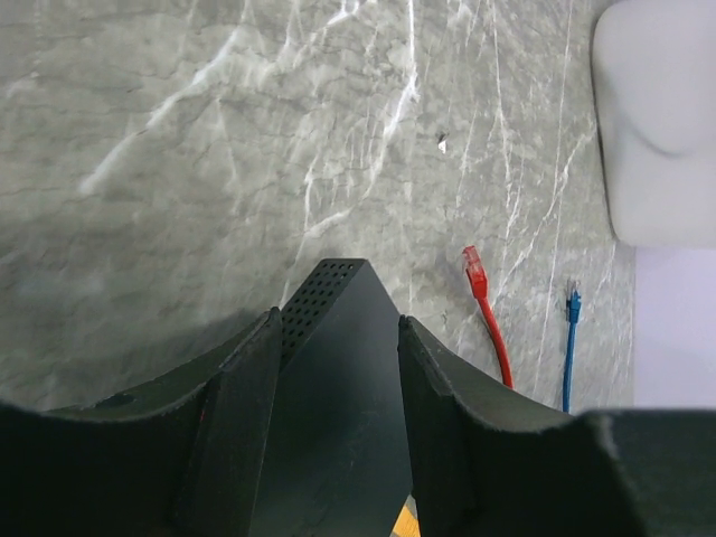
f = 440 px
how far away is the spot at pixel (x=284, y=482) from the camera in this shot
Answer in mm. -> About 142 millimeters.
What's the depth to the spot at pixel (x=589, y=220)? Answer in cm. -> That's 49.6 centimeters.
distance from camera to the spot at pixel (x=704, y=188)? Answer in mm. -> The camera is 467 millimeters from the spot at pixel (x=704, y=188).
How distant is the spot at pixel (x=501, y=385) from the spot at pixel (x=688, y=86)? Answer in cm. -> I'd say 50.6 centimeters.
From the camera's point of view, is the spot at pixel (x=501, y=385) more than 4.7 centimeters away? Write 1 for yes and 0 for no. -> 1
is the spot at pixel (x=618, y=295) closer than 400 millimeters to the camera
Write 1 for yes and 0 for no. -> 0
